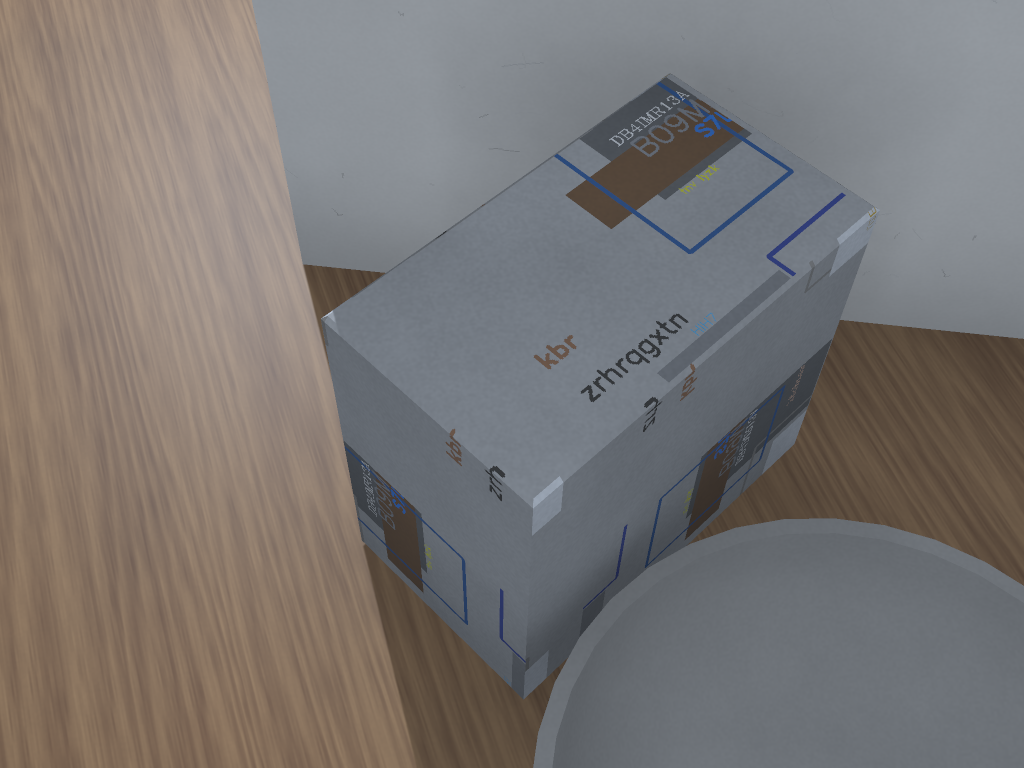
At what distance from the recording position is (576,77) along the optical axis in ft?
0.78

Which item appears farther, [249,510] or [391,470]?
[249,510]

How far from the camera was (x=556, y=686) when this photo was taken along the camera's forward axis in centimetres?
20.6

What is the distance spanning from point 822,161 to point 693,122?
0.141ft

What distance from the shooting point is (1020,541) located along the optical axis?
0.836 ft

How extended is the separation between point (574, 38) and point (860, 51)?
5.2 centimetres

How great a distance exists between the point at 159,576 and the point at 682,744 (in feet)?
0.35

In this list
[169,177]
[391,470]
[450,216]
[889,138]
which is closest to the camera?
[391,470]

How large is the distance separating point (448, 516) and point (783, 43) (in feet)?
0.34

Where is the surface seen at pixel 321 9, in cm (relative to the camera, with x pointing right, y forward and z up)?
(-3.5, 23.3, 7.0)

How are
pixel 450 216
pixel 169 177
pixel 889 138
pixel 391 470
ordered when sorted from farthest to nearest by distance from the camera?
1. pixel 169 177
2. pixel 450 216
3. pixel 889 138
4. pixel 391 470

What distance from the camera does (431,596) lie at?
0.783ft

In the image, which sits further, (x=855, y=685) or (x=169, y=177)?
(x=169, y=177)

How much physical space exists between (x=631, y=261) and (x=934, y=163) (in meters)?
0.08

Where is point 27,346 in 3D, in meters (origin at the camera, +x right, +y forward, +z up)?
(-0.108, 0.280, 0.008)

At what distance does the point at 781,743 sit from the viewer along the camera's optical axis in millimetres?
226

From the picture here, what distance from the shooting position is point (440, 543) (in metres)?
0.21

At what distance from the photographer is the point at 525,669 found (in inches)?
8.74

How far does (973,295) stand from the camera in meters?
0.28

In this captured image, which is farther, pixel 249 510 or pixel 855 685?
pixel 249 510

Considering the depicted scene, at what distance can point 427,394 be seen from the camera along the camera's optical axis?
18.4 centimetres

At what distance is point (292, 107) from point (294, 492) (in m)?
0.08

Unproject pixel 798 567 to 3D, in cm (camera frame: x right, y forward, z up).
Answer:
(5.2, 22.8, -3.3)
